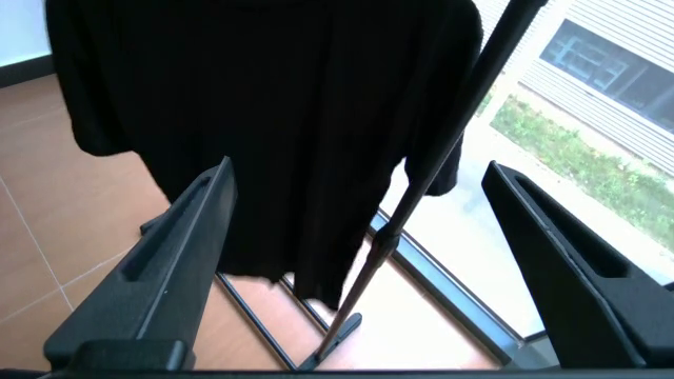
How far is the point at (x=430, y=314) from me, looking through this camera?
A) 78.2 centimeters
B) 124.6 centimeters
B) 124.6 centimeters
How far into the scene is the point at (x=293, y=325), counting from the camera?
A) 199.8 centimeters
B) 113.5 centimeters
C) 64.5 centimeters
B) 113.5 centimeters
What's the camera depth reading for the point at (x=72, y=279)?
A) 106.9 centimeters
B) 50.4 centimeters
A) 106.9 centimeters
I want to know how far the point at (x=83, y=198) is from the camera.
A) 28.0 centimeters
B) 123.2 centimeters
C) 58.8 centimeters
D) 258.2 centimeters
B) 123.2 centimeters
